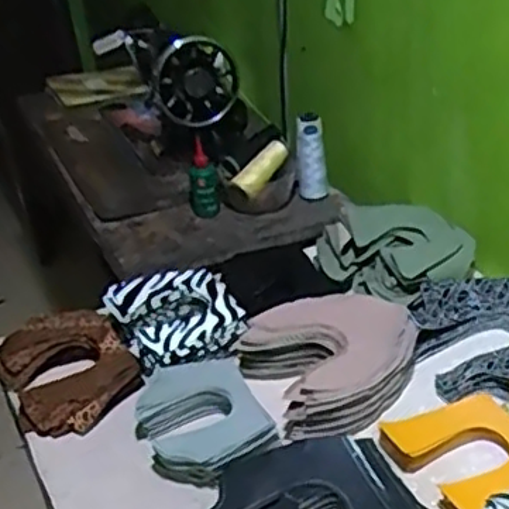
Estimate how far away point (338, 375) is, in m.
0.857
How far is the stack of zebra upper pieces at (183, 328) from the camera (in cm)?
95.1
